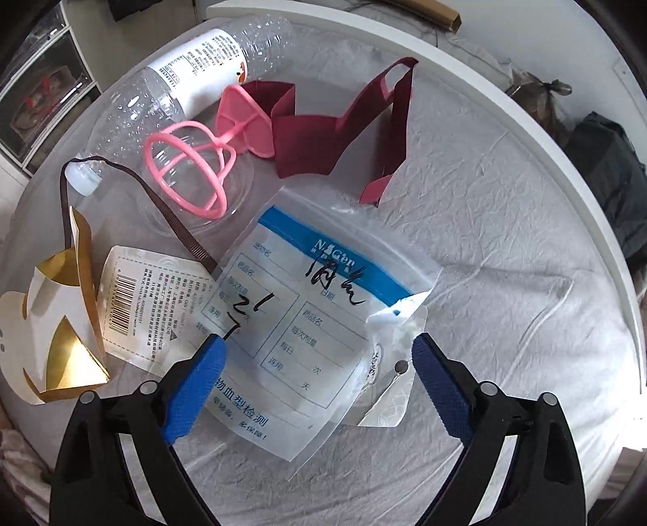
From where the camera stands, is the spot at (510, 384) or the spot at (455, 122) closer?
spot at (510, 384)

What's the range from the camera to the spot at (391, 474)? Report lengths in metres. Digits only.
0.106

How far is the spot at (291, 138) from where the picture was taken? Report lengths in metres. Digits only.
0.114

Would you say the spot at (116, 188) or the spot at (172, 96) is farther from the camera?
spot at (116, 188)

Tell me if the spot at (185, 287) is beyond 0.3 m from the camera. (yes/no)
no

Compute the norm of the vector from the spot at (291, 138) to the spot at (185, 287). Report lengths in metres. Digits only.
0.096

